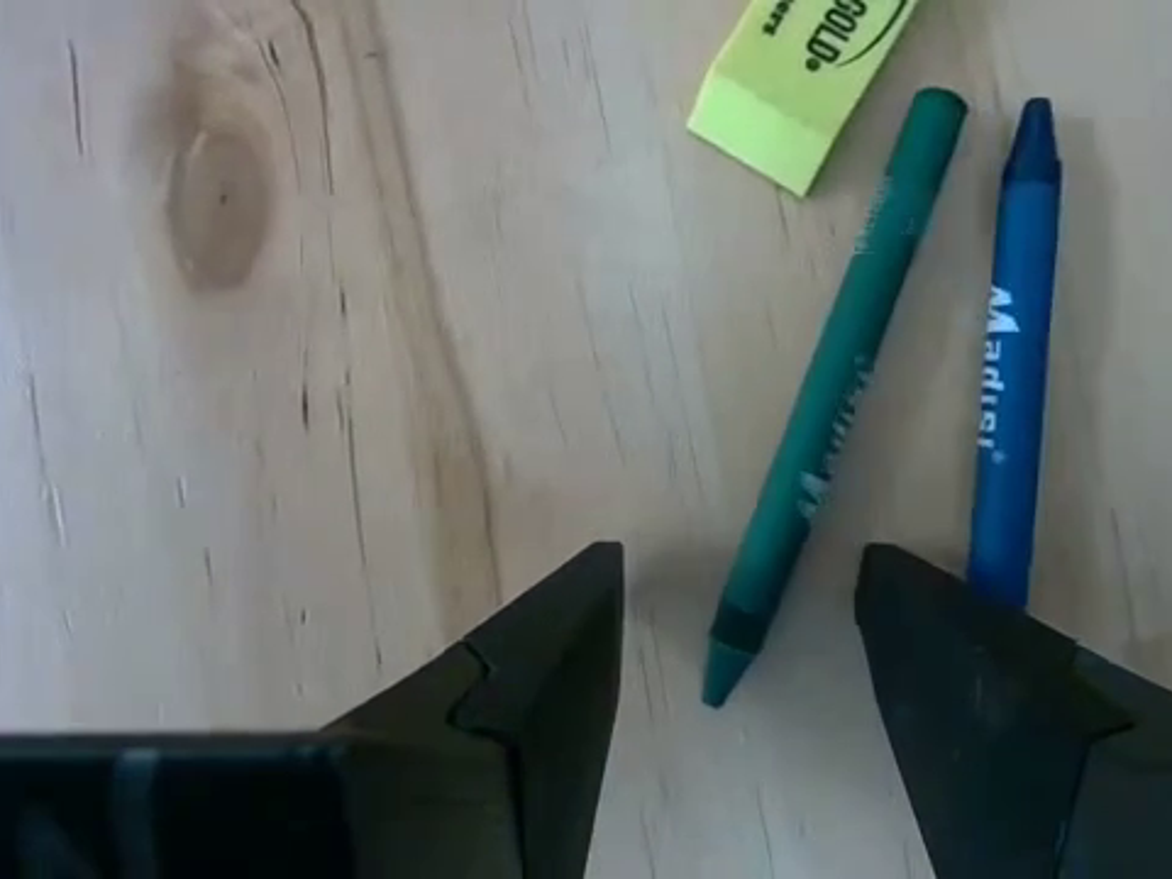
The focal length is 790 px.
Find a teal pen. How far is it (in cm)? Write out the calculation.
Location: (838, 374)
Edge pixels: (712, 703), (945, 92)
Size in the image = √((945 − 712)² + (703 − 92)²) = 654 px
Actual size ≈ 8.7 cm
Distance = focal length × actual size ÷ size in the image = 790 × 8.7 ÷ 654 = 10.5 cm
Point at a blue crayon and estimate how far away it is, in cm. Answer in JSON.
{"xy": [1034, 172], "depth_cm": 10.2}
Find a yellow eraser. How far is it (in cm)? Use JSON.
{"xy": [806, 50], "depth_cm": 10.6}
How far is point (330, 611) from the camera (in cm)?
11.5
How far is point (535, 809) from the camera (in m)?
0.061
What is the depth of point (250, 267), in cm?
11.7
